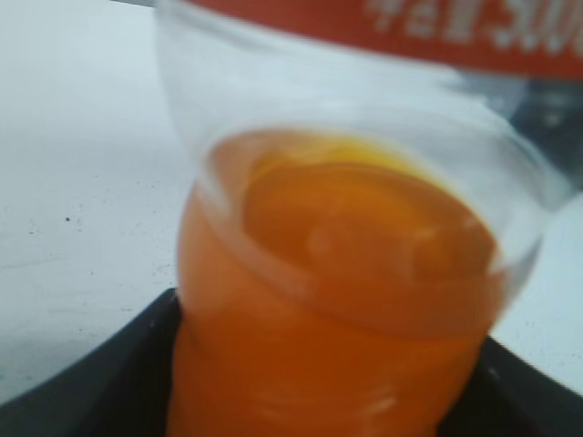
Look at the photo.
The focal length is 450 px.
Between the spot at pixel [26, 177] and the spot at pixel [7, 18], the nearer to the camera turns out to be the spot at pixel [26, 177].
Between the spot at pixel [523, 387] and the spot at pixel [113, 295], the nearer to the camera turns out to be the spot at pixel [523, 387].
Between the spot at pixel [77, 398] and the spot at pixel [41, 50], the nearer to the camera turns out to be the spot at pixel [77, 398].
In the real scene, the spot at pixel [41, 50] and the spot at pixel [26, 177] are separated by 161 millimetres, point to point.
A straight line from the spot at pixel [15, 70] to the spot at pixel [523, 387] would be 313 millimetres long.
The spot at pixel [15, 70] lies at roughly 279 millimetres from the camera.
